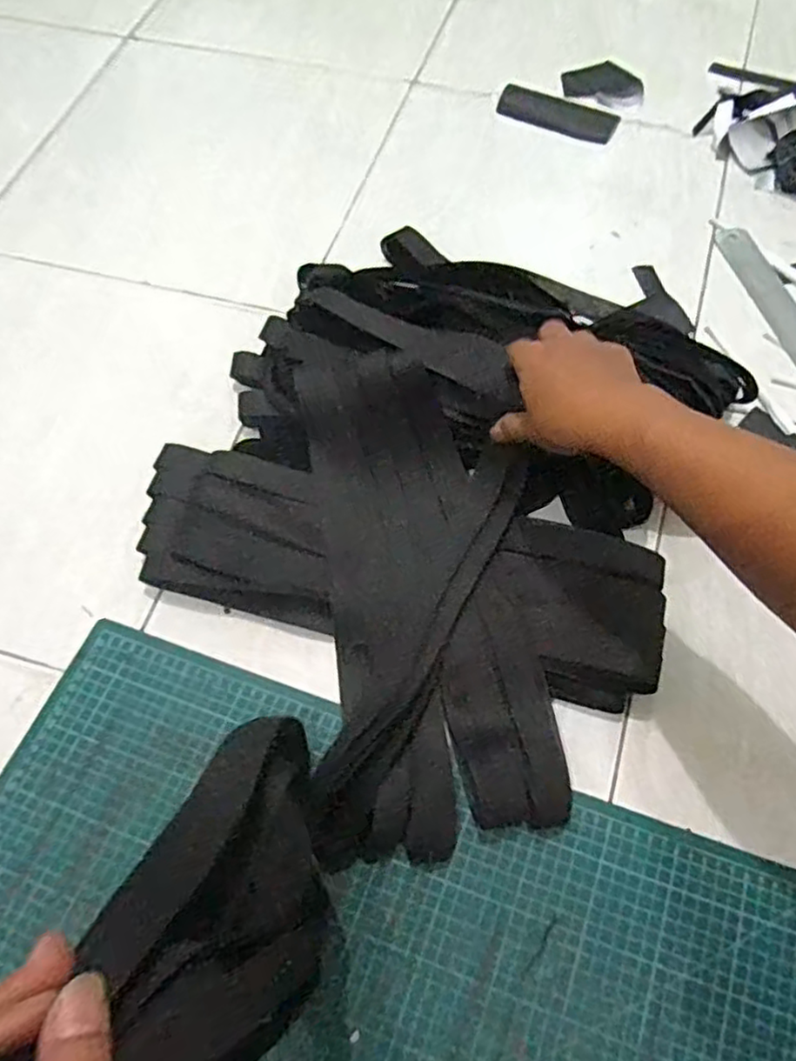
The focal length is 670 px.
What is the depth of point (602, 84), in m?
0.827
